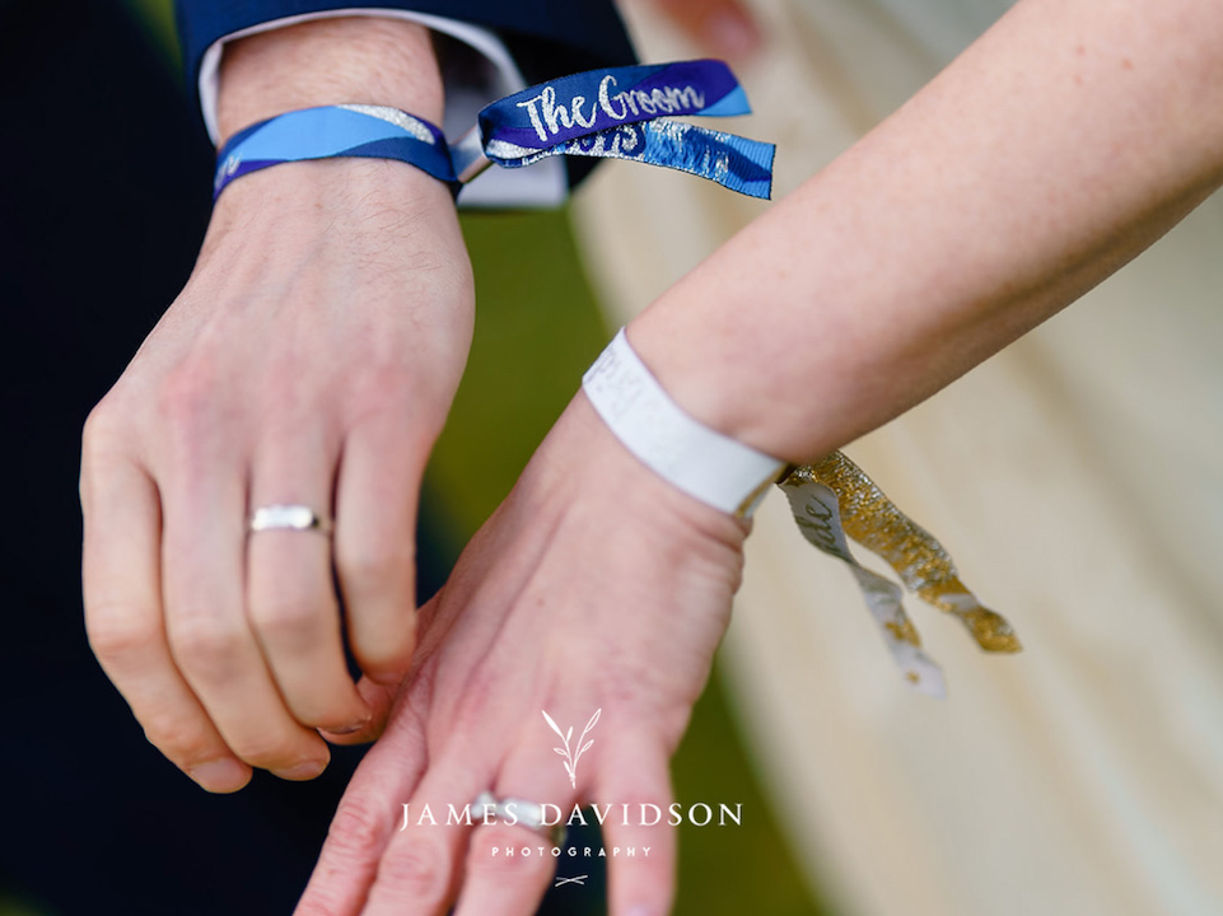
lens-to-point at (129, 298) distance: 50.1 centimetres
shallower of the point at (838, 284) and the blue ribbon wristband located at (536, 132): the point at (838, 284)
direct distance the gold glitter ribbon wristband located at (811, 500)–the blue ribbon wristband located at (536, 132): 11.7 centimetres
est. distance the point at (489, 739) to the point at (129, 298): 26.6 centimetres
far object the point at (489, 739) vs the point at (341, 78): the point at (341, 78)
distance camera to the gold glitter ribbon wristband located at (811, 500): 34.8 centimetres
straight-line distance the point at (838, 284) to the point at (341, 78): 15.0 centimetres
